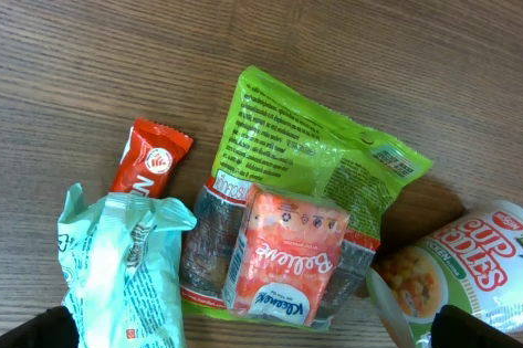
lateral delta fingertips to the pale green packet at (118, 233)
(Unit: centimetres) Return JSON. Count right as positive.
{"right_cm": -6.6}
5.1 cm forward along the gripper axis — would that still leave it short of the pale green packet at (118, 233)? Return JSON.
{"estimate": true}
